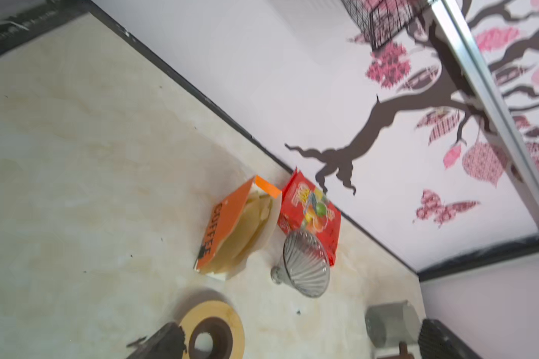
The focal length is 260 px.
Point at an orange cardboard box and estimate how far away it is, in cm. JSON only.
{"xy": [243, 220], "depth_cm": 37.2}
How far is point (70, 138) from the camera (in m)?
0.33
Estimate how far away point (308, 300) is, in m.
0.51
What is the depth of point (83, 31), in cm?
40.8
